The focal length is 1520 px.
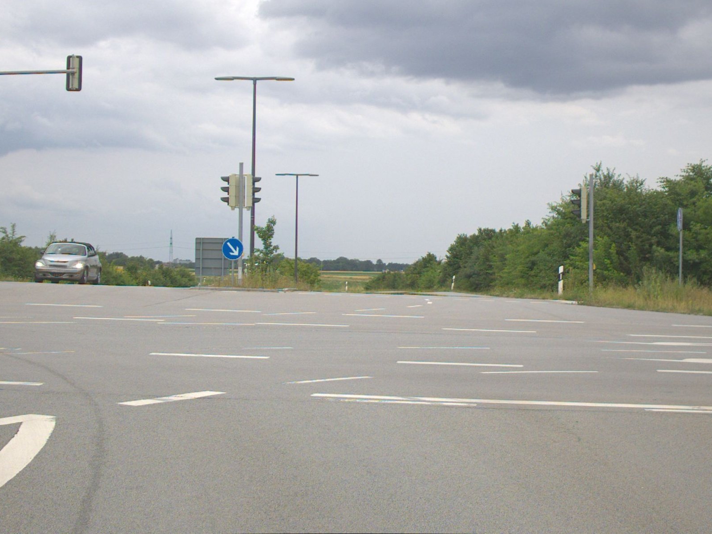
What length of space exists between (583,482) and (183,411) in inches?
161

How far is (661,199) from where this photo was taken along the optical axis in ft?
161

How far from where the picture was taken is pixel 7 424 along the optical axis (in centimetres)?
1146

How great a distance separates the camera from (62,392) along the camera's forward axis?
13814 mm

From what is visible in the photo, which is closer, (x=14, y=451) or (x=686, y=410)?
(x=14, y=451)

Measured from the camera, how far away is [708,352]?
20.9 m

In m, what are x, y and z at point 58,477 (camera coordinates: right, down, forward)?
(-1.84, 1.29, 9.42)

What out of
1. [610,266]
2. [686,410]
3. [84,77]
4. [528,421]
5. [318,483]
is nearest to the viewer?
[318,483]

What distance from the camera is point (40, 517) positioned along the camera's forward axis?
810 centimetres

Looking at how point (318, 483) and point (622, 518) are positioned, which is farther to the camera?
point (318, 483)

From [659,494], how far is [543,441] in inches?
94.4

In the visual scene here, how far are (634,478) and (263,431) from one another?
3028mm

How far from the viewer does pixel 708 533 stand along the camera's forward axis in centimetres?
817

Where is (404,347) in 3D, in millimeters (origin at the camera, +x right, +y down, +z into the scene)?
(647, 1060, 20286)

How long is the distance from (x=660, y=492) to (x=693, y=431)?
10.3 ft

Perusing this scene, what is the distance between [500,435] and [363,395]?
8.33ft

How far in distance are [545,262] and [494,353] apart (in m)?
39.5

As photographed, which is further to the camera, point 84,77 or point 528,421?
point 84,77

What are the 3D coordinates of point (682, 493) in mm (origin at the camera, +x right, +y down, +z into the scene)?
(2015, 1392, 9439)

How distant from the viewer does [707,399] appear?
1479cm

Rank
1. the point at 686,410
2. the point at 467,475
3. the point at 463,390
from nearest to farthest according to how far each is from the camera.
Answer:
the point at 467,475, the point at 686,410, the point at 463,390

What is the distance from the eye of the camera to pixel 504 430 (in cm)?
1225

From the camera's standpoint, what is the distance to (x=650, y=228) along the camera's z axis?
48.8m
